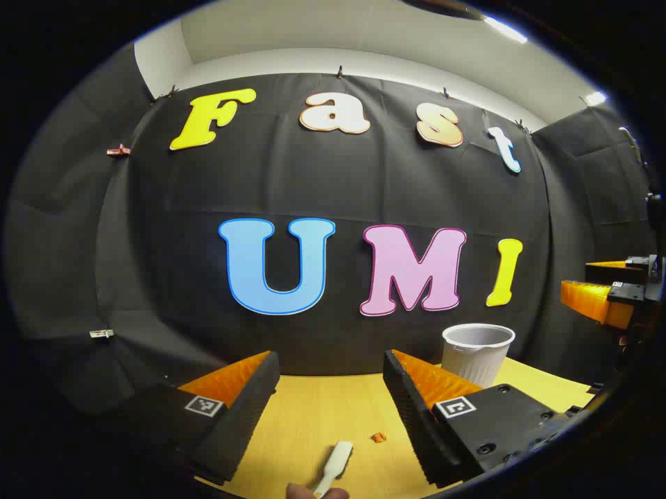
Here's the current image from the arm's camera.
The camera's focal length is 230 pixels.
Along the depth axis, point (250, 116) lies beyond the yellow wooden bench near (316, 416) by 17.6 cm.
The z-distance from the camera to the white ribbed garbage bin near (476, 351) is 39.6 cm.
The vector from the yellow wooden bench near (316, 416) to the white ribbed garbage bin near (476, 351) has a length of 42.3 cm.
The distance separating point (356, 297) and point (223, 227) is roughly 41.2 cm.
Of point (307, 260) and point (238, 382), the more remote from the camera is point (307, 260).
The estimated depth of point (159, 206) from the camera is 51.9 cm.
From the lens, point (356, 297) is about 57.1 cm away.
